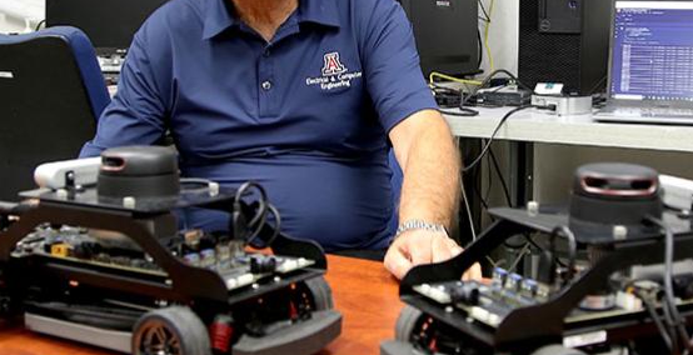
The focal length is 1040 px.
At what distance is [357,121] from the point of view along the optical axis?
1.92m

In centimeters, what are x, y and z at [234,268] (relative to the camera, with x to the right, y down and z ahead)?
(-10, 8, 93)

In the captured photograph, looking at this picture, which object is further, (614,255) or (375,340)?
(375,340)

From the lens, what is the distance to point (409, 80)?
1880mm

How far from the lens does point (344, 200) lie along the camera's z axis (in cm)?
186

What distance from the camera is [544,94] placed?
105 inches

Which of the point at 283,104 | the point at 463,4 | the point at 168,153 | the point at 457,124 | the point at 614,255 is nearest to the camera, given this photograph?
the point at 614,255

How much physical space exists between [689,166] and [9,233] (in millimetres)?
2429

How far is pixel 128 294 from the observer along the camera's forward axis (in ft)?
3.15

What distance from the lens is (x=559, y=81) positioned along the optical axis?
9.04ft

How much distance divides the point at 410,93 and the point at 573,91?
1.00m

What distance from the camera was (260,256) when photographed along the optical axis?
971 mm

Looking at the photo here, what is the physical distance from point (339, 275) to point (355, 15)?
2.63ft

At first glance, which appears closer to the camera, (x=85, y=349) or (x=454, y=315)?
(x=454, y=315)

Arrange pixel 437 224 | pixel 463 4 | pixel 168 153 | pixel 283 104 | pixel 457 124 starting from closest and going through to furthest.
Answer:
pixel 168 153
pixel 437 224
pixel 283 104
pixel 457 124
pixel 463 4

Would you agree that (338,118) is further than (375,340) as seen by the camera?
Yes

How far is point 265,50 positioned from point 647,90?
3.54ft

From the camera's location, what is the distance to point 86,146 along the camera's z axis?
1691 mm

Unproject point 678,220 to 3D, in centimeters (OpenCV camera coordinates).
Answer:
(28, 4, 86)

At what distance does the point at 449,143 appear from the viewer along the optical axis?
176 centimetres

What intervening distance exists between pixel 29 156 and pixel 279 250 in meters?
1.64

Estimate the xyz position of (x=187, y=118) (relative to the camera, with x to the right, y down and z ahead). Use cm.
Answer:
(-29, -11, 187)

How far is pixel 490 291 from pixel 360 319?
0.24m
